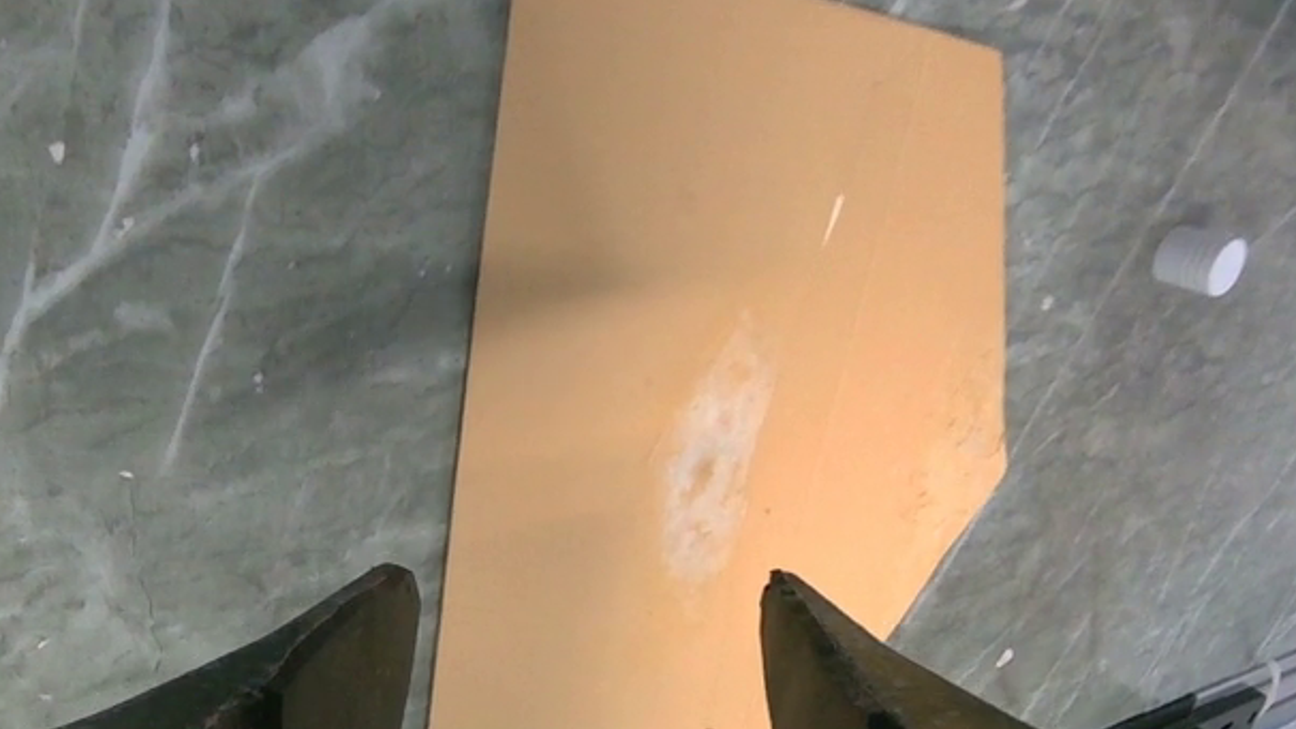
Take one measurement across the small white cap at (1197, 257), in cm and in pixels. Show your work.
Actual size ≈ 2.7 cm
Opposite edges: (1160, 246), (1241, 272)
Size in pixels = √((1241 − 1160)² + (272 − 246)²) = 85 px
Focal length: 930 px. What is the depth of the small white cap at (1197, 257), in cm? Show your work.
Distance from the camera = focal length × actual size ÷ size in pixels = 930 × 2.7 ÷ 85 = 29.5 cm
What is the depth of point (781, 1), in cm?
20.0
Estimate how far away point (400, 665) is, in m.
0.135
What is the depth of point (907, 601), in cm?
32.6
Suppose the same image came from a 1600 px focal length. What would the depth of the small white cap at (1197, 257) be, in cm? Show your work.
Distance from the camera = focal length × actual size ÷ size in pixels = 1600 × 2.7 ÷ 85 = 50.8 cm
